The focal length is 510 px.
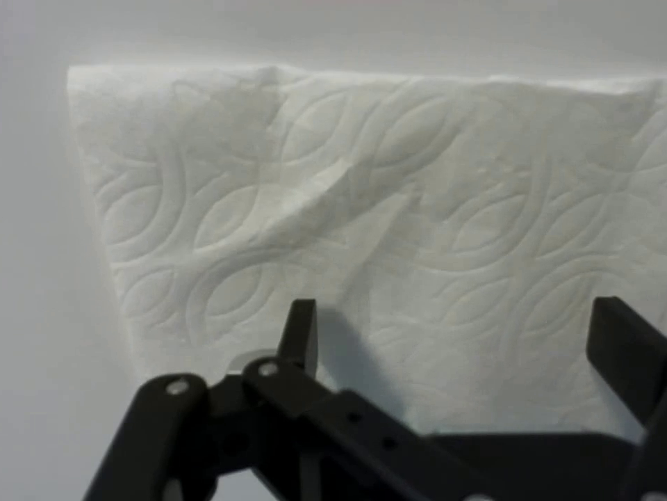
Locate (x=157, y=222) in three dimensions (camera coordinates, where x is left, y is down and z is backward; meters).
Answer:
(0.053, -0.008, -0.156)

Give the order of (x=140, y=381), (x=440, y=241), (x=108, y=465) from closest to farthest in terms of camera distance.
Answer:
(x=108, y=465) → (x=440, y=241) → (x=140, y=381)

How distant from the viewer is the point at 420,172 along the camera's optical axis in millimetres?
146

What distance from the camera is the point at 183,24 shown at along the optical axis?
0.430 feet

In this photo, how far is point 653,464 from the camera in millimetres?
74

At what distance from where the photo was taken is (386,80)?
135 mm

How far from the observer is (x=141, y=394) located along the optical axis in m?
0.107

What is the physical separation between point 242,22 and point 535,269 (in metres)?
0.112

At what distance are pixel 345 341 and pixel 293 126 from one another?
0.075 meters

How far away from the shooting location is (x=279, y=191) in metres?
0.150

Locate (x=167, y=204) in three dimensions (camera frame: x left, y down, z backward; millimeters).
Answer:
(49, -14, -153)

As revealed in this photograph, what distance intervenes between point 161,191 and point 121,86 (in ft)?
0.098

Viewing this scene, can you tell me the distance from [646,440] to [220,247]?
121mm

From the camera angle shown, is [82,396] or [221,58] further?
[82,396]

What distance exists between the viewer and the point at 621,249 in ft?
0.514

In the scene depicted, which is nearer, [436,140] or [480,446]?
[480,446]

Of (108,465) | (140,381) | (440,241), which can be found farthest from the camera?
(140,381)

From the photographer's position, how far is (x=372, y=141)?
0.468 ft

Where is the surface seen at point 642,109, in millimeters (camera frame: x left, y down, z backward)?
(-86, -39, -137)

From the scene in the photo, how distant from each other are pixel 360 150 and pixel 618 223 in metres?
0.083

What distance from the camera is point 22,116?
14.4 centimetres

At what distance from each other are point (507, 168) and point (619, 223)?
1.64 inches

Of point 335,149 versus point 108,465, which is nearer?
point 108,465
